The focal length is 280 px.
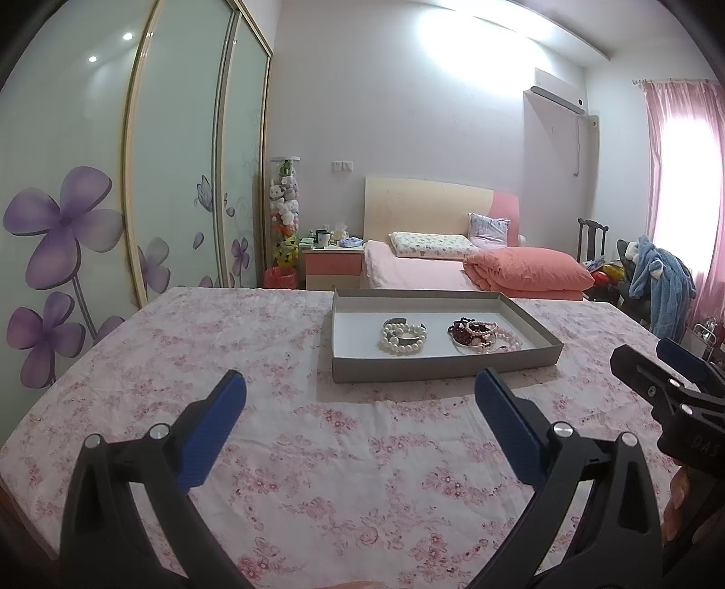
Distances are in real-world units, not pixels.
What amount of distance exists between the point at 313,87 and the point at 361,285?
1.78 metres

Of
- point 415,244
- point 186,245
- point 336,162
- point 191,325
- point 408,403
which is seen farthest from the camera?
point 336,162

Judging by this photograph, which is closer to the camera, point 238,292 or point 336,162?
point 238,292

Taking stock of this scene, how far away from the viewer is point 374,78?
1885mm

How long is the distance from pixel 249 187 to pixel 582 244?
10.339ft

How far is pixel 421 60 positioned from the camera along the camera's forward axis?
1813 millimetres

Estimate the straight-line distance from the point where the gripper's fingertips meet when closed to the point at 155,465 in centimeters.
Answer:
10.0

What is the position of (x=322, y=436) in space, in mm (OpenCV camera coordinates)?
(-36, 130, 232)

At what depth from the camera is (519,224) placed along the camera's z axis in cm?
232.8

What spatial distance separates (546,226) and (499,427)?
3.12 metres

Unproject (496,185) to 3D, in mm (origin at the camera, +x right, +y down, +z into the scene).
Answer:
(1283, -1041, 2277)

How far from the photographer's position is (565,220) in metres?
2.40

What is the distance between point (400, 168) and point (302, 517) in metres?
2.44

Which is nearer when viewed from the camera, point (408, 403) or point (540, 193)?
point (408, 403)

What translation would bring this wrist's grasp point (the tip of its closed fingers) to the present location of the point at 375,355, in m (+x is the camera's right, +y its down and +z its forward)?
(0.019, 0.043, 0.229)

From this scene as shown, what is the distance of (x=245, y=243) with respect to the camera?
192.3cm

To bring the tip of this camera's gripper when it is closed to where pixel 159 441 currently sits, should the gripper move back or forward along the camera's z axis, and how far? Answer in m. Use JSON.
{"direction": "back", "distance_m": 0.075}

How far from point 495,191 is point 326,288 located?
5.848 ft

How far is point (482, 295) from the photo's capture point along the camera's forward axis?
1.665 feet

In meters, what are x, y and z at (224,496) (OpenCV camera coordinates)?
(-0.107, 0.157, 0.156)

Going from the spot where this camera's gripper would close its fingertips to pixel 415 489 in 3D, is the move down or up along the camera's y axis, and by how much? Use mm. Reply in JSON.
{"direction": "down", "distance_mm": 120}

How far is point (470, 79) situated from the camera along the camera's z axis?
6.169ft

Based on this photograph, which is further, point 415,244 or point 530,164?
point 530,164

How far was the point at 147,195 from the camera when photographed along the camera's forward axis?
2.598ft

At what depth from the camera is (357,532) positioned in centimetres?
14.4

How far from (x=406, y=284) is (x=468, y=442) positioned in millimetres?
1298

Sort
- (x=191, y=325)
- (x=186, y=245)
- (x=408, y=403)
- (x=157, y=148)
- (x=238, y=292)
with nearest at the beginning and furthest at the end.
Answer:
1. (x=408, y=403)
2. (x=191, y=325)
3. (x=238, y=292)
4. (x=157, y=148)
5. (x=186, y=245)
